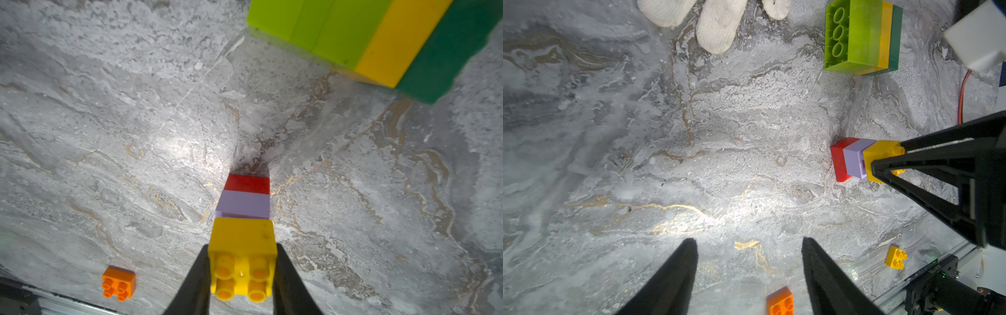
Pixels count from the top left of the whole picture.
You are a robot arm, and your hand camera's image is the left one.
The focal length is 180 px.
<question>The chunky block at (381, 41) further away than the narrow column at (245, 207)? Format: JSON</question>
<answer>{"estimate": false}</answer>
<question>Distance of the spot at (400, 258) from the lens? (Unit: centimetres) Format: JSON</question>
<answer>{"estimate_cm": 15.5}</answer>
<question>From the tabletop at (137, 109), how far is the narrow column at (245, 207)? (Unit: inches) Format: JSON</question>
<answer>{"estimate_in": 3.6}</answer>
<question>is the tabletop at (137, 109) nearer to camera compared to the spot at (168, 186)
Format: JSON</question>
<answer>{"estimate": true}</answer>
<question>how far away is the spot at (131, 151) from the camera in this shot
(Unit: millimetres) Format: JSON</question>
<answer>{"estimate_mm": 127}</answer>
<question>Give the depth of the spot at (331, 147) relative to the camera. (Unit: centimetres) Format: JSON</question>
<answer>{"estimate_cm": 11.7}</answer>
